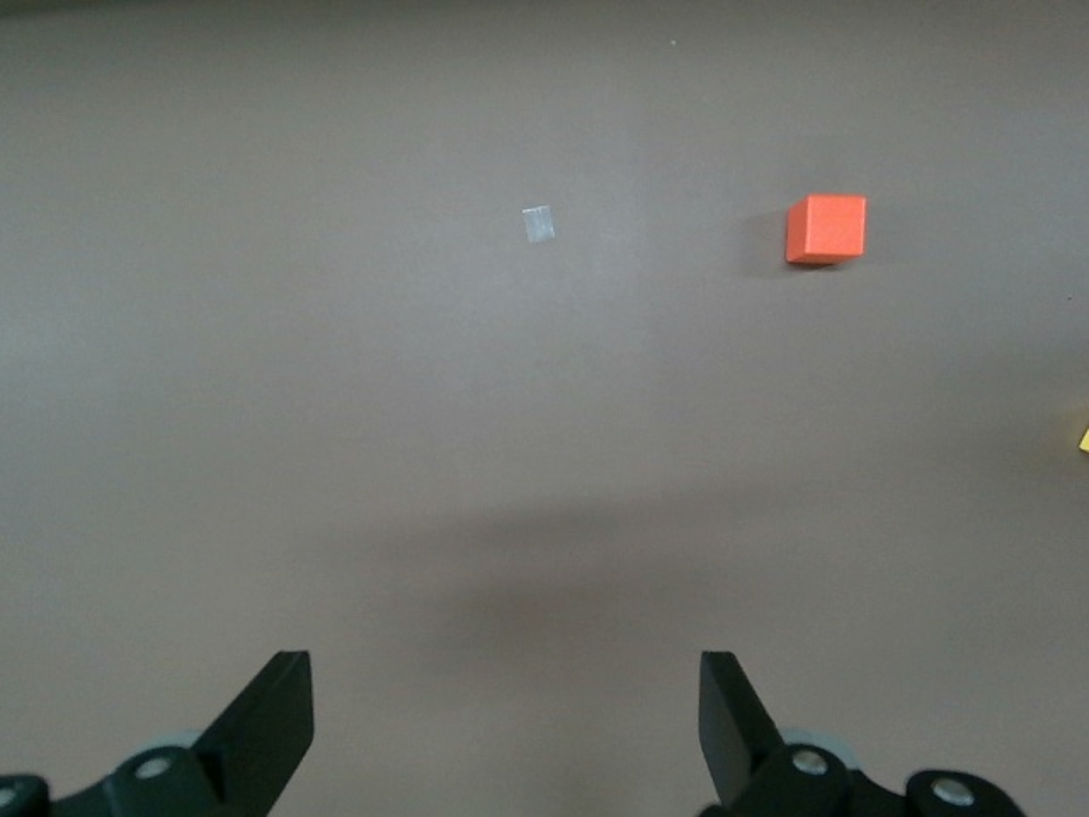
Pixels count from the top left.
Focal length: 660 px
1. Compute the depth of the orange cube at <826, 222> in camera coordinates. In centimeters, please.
53.7 centimeters
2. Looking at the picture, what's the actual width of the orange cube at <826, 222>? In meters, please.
0.059 meters
